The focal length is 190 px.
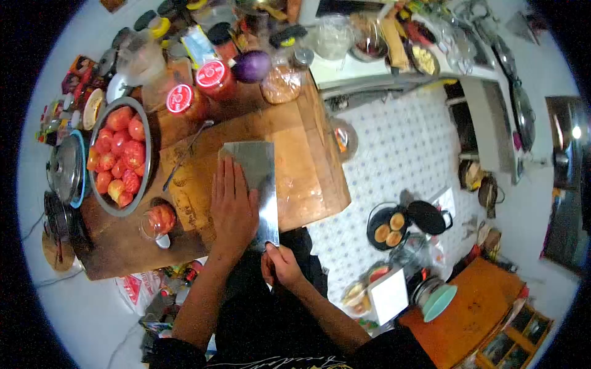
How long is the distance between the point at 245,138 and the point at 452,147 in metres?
1.687

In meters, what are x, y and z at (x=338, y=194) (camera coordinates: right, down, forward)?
(0.086, 0.016, 0.512)

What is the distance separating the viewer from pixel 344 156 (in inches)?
40.64

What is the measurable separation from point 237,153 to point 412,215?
4.393 ft

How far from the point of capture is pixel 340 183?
510 mm

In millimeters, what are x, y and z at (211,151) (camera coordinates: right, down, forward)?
(-239, -93, 429)

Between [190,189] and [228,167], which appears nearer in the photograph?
[228,167]

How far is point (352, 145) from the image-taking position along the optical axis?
1032 millimetres

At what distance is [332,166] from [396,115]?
3.381 feet

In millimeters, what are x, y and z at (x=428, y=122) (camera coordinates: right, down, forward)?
(971, -531, 1225)

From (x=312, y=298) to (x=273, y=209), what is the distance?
0.691 feet

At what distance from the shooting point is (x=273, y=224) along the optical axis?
364 millimetres

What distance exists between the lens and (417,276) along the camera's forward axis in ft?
3.929

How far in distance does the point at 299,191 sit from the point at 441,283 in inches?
56.25

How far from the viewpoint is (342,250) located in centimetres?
127.5

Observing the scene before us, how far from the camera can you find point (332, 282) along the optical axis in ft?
4.316

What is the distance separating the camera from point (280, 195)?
464 mm

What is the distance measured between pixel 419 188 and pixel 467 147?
0.748 m

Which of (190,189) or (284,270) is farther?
(190,189)

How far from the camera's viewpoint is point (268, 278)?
0.357 metres
